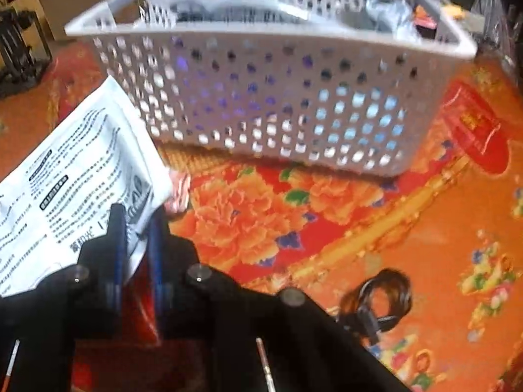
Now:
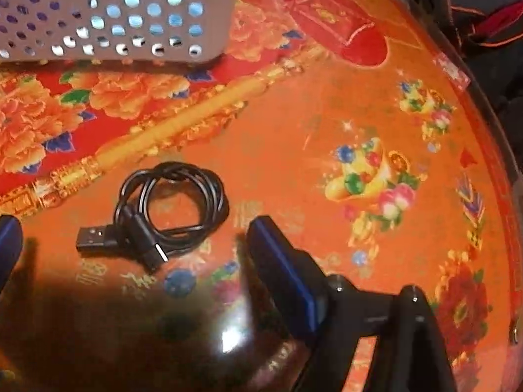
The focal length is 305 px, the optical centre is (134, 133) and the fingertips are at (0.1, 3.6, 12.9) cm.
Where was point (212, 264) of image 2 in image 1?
[392, 340]
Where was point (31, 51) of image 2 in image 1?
[256, 148]
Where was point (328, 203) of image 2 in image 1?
[462, 296]
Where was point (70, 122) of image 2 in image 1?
[296, 221]
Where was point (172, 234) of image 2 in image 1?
[379, 321]
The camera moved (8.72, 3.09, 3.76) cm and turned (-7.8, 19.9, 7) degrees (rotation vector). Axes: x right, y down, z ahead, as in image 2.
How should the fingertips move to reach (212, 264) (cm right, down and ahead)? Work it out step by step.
In image 1: (392, 340)
Lens distortion: too large to triangulate
Depth ≈ 12.0 cm
Right of the camera ≈ 3.3 cm
Down from the camera ≈ 5.7 cm
Offset = (right, down, depth) − fingertips = (3.3, 5.7, 12.0) − (0.1, 3.6, 12.9) = (3.2, 2.1, -0.9) cm
Is that point where the fingertips would close? maybe
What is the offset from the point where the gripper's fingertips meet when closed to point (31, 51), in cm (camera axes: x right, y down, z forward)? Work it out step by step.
In image 1: (256, 148)
Lens distortion: too large to triangulate
Depth ≈ 20.4 cm
Right of the camera ≈ -7.4 cm
Down from the camera ≈ -5.9 cm
Offset = (right, down, depth) − fingertips = (-7.4, -5.9, 20.4) − (0.1, 3.6, 12.9) = (-7.5, -9.5, 7.5) cm
Is that point where the fingertips would close? no
